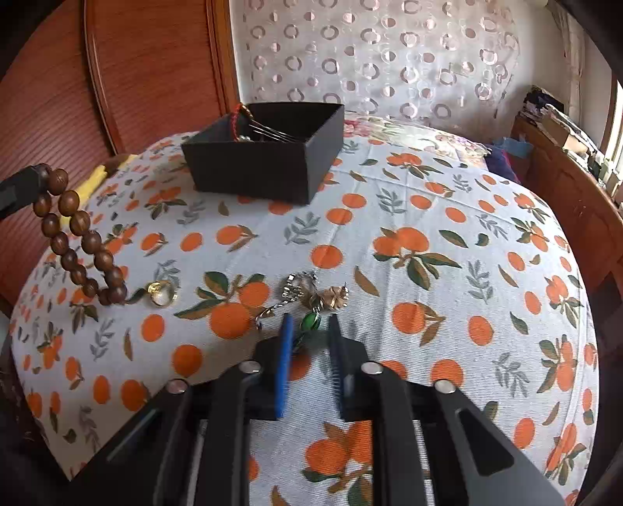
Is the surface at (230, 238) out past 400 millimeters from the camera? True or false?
False.

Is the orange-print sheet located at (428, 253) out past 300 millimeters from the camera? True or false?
False.

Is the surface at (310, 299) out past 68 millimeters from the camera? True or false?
True.

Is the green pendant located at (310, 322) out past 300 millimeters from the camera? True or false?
False.

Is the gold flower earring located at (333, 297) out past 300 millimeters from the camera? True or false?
False.

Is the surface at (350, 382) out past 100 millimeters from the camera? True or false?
False.

